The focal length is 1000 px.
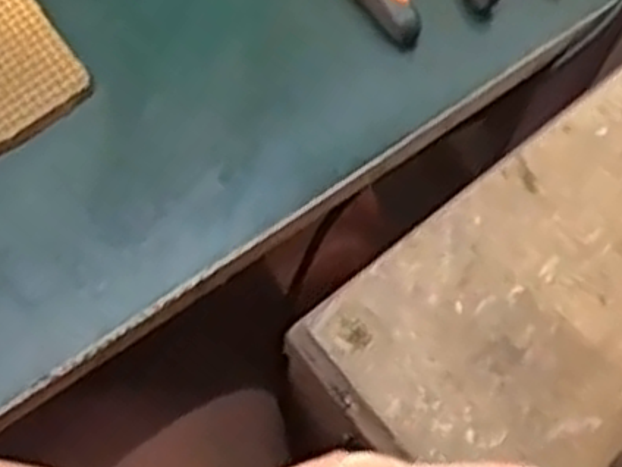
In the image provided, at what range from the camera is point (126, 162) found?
385 millimetres

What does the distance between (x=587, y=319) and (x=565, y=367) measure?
0.02 m

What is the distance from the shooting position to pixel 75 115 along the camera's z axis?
0.39 meters

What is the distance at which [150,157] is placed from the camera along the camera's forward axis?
384mm

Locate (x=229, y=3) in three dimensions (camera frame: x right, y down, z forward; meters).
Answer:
(-0.034, -0.096, 0.407)

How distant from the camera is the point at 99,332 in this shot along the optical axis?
0.36 metres

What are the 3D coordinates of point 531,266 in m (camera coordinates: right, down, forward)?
(0.084, 0.012, 0.395)

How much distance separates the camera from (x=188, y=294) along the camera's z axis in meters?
0.37

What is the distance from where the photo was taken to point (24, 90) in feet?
1.25

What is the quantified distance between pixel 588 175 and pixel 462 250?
59 millimetres

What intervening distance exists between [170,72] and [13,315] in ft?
0.37

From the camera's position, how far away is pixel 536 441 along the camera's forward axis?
0.38 metres

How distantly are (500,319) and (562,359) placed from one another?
0.03m

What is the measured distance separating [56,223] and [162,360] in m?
0.28

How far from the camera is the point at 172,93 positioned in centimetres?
39.3

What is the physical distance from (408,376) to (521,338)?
0.146ft

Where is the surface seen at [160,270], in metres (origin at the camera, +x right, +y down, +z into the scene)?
(-0.055, 0.013, 0.366)

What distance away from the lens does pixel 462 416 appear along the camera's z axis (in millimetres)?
376

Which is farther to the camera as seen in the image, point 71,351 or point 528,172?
point 528,172
